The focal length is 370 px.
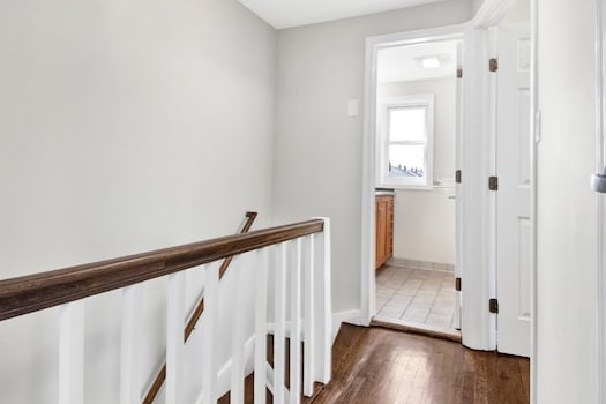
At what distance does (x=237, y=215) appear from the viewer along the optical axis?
275 centimetres

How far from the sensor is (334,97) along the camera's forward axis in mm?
2958

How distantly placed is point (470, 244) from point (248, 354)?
1759mm

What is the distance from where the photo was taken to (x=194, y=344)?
7.43 ft

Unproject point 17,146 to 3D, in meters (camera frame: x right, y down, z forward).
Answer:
(-1.10, -0.22, 1.38)

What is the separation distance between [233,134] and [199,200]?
0.60m

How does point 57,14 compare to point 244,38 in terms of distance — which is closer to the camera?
point 57,14

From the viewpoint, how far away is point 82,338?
30.9 inches

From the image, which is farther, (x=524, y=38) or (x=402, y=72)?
(x=402, y=72)

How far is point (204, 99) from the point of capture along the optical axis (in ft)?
7.81

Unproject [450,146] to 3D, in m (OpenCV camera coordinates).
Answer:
(1.82, -0.69, 4.67)

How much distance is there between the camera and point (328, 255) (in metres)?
1.96

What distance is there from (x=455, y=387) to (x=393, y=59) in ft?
10.3

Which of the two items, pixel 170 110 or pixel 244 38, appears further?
pixel 244 38

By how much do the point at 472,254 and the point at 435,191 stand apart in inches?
94.7

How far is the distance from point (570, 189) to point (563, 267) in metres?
0.25

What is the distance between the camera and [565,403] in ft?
3.92

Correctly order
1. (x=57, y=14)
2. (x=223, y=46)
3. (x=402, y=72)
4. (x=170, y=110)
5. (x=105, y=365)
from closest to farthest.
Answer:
(x=57, y=14)
(x=105, y=365)
(x=170, y=110)
(x=223, y=46)
(x=402, y=72)

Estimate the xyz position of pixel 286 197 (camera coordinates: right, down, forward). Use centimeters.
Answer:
(-14, -3, 314)

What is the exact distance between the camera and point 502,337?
2411 millimetres

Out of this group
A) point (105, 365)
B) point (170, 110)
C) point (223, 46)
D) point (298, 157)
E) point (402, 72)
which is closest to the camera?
point (105, 365)

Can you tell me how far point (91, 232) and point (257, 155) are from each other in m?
1.52

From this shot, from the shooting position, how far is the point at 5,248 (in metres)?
1.34
